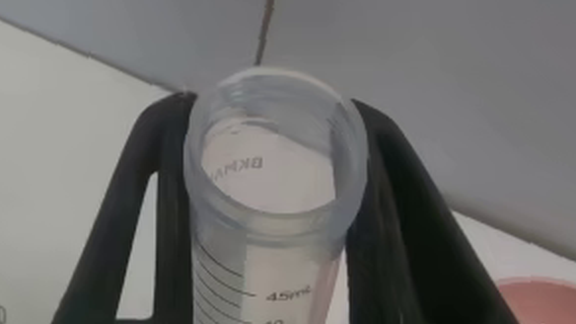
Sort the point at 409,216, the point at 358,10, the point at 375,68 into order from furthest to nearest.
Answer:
the point at 375,68, the point at 358,10, the point at 409,216

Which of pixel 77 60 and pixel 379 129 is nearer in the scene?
pixel 379 129

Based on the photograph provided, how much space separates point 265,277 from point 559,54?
253 mm

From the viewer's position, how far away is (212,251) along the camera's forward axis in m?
0.106

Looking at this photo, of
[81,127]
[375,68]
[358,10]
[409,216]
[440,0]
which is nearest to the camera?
[409,216]

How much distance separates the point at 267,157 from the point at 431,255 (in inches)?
1.64

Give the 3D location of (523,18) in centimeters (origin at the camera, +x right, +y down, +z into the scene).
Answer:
(10.6, -6.5, 30.4)

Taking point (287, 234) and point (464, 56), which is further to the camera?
point (464, 56)

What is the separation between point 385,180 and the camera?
0.104 metres

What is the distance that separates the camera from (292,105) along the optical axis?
0.390 ft

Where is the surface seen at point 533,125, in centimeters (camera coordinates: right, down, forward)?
(12.9, -2.0, 35.9)

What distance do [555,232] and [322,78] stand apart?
0.181m

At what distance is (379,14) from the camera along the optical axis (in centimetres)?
33.2

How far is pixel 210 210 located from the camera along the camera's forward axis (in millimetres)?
101

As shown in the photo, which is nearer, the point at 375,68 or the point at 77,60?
the point at 375,68

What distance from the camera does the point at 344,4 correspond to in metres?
0.335

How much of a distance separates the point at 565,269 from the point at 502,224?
47 millimetres

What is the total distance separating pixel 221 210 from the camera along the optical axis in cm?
9.9

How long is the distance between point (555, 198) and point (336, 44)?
0.535 feet

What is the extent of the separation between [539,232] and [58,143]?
0.323 m

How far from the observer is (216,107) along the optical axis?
0.115 m

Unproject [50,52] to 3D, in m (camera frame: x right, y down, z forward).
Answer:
(-0.177, -0.081, 0.457)

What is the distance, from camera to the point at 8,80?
1.445ft
